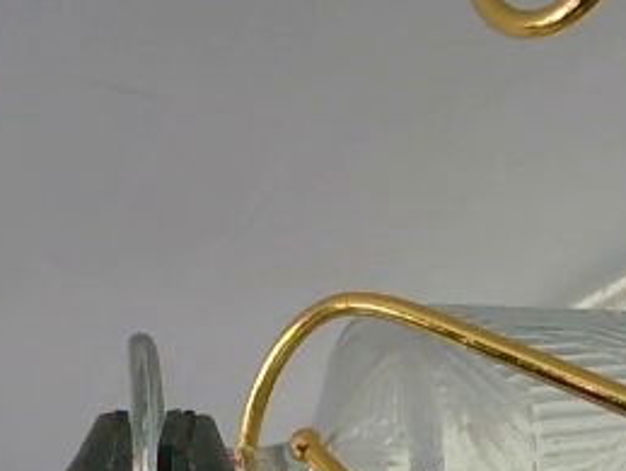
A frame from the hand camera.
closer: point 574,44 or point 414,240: point 574,44
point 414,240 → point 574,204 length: 3.4 inches
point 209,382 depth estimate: 27.5 inches
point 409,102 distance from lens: 17.1 inches
